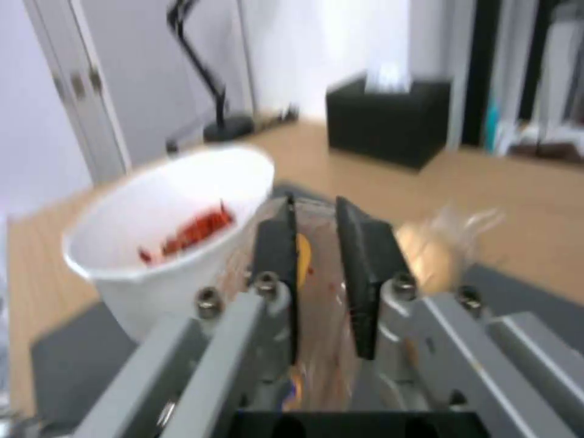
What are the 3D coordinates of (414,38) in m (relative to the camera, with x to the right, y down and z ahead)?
(0.259, -0.282, 0.620)

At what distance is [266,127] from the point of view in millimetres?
828

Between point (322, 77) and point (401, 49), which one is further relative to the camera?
point (322, 77)

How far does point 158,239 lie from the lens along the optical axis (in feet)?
1.37

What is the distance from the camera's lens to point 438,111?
1.719 feet

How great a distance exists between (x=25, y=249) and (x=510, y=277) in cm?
71.4

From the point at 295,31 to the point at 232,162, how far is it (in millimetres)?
495

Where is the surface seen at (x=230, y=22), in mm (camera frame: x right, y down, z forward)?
(-195, -464, 940)

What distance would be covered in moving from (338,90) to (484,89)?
336 millimetres

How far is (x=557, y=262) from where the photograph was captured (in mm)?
310

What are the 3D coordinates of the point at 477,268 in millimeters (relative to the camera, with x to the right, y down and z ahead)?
(201, 42, 319)

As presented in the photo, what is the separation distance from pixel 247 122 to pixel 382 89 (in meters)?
0.39

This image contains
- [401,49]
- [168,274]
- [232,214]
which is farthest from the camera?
[401,49]

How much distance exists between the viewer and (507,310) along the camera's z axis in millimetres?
274

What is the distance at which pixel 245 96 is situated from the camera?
1.01 metres

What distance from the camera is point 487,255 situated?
33.4 centimetres

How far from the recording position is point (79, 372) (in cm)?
30.6

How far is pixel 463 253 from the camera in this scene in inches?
11.37

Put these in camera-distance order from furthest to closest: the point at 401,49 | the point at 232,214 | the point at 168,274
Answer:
1. the point at 401,49
2. the point at 232,214
3. the point at 168,274

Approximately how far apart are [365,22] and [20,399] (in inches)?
28.45

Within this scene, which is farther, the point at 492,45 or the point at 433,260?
the point at 492,45

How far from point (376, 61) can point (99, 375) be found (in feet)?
2.14

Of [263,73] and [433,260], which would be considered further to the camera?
[263,73]
